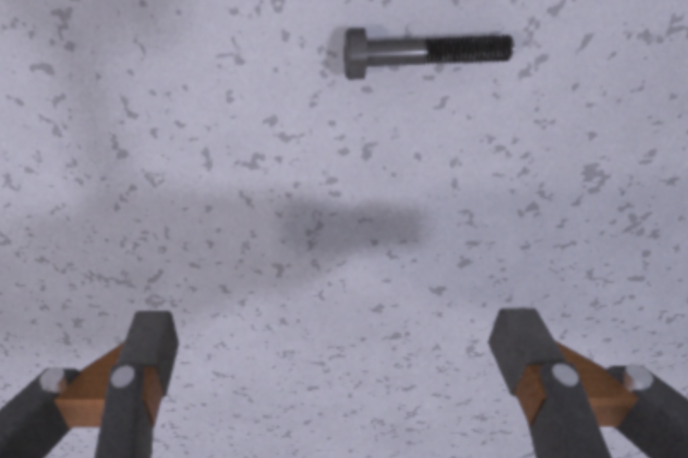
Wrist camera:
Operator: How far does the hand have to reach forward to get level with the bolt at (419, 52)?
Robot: 53 millimetres along the approach axis.
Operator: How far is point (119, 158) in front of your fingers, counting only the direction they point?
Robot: I'd say 66 millimetres.
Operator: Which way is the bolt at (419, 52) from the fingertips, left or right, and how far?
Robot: Should be 26 millimetres right.
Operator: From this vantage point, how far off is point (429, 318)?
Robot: 208 millimetres from the camera.
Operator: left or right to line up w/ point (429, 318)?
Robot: Confirmed: right.
